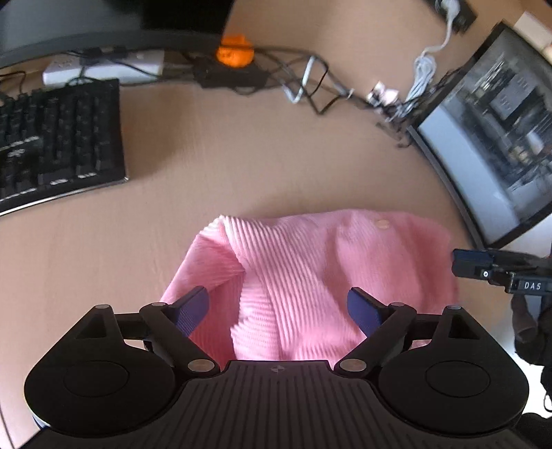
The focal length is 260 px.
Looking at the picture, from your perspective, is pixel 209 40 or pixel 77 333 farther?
pixel 209 40

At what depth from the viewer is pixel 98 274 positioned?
0.576 feet

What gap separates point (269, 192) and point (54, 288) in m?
0.237

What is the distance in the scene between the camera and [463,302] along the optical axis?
0.338 metres

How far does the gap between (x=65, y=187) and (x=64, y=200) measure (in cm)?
2.9

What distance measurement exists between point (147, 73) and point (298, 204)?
0.901 feet

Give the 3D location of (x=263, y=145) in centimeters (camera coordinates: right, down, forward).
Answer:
(-1.2, -10.1, 31.8)

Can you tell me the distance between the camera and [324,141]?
37.7 cm

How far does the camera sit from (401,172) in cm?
43.7

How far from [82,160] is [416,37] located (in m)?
0.603

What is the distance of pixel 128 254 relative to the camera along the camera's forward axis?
19.4cm

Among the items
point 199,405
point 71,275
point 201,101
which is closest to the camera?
point 199,405

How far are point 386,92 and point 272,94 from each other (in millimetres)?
289

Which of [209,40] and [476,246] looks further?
[476,246]

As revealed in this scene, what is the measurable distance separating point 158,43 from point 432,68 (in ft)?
1.802

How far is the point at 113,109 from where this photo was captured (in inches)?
7.99

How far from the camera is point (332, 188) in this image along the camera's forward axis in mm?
328

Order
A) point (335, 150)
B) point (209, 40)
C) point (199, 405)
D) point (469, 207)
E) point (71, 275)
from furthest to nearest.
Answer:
point (469, 207) > point (335, 150) > point (209, 40) > point (71, 275) > point (199, 405)

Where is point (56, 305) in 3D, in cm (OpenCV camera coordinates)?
(-17.5, 6.5, 14.8)

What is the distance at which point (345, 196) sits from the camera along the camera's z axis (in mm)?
332

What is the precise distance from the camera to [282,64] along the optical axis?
0.396 m

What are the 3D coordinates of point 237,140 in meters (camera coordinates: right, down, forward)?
(-0.043, -0.104, 0.305)

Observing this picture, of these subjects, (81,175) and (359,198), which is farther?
(359,198)
